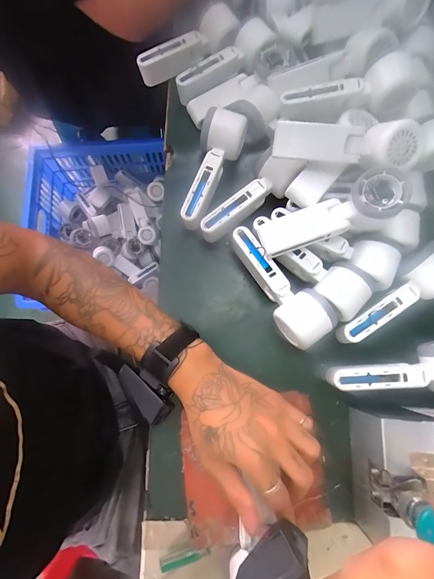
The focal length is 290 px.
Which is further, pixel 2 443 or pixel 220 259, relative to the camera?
pixel 220 259

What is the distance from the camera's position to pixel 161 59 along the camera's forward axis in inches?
16.05

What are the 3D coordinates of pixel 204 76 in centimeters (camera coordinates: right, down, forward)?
(-1.8, -29.9, 40.6)

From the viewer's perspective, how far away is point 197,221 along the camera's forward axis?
0.376 metres

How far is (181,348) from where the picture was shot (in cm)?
29.7

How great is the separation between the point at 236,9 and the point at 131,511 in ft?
2.593

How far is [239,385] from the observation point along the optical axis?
0.957 ft

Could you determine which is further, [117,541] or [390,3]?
[117,541]

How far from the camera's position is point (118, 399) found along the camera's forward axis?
18.54 inches

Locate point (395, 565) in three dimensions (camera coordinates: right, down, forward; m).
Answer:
(0.108, 0.168, 0.176)

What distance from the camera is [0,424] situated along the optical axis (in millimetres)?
261

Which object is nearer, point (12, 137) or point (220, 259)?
point (220, 259)

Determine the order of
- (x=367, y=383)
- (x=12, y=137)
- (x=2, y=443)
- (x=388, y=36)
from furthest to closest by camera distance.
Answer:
(x=12, y=137), (x=388, y=36), (x=367, y=383), (x=2, y=443)

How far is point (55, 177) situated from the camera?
0.831 metres

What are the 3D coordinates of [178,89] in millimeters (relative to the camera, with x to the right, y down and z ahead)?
(-55, -287, 415)

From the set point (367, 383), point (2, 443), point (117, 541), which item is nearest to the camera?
point (2, 443)

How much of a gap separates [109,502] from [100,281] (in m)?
0.362

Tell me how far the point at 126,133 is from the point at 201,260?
56.7 centimetres

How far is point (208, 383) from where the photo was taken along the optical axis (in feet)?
0.926

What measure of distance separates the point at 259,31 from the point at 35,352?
1.773 ft

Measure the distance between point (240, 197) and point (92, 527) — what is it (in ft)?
1.753

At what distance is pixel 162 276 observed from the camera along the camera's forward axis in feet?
1.323

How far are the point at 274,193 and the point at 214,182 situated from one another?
8.1cm
